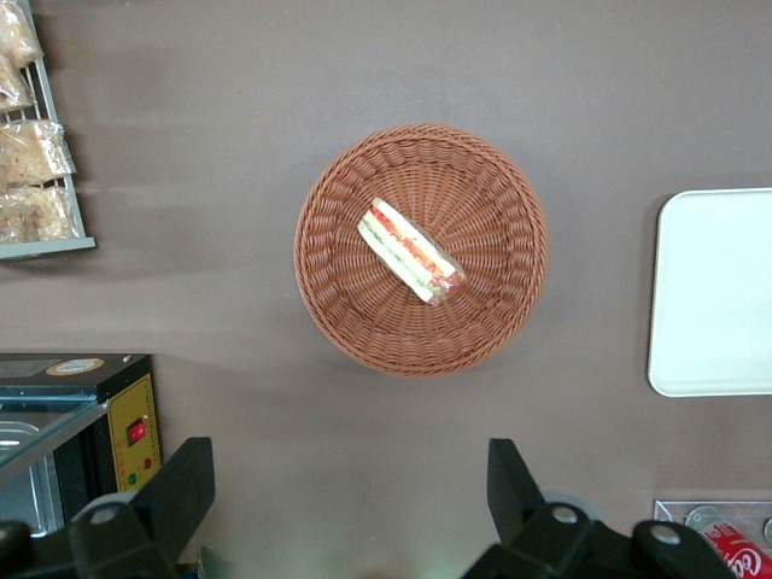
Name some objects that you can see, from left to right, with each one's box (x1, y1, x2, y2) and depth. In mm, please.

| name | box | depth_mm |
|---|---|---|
| plastic wrapped bread | [0, 119, 75, 186] | 548 |
| gray wire rack | [0, 0, 96, 261] | 564 |
| black toaster oven | [0, 353, 162, 537] | 495 |
| plastic wrapped bread | [6, 186, 80, 241] | 567 |
| round wicker basket | [294, 124, 548, 376] | 567 |
| plastic wrapped bread | [357, 198, 467, 305] | 475 |
| white tray | [649, 188, 772, 397] | 600 |
| red soda can | [685, 505, 772, 579] | 572 |

